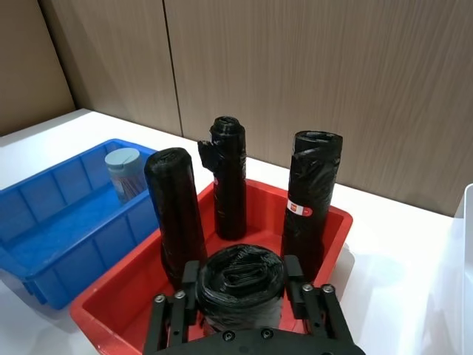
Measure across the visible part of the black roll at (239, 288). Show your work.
Actual span ≈ 4.3 cm
Edges: (195, 288), (284, 288)
Apparent span = 284 - 195 = 89 px
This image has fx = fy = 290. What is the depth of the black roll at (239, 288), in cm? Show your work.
Distance = focal length · actual span / apparent span = 290 · 4.3 / 89 = 14.0 cm
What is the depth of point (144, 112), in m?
0.688
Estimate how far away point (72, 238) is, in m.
0.402
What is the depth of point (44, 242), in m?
0.395
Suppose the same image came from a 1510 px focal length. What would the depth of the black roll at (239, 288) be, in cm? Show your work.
Distance = focal length · actual span / apparent span = 1510 · 4.3 / 89 = 73.0 cm
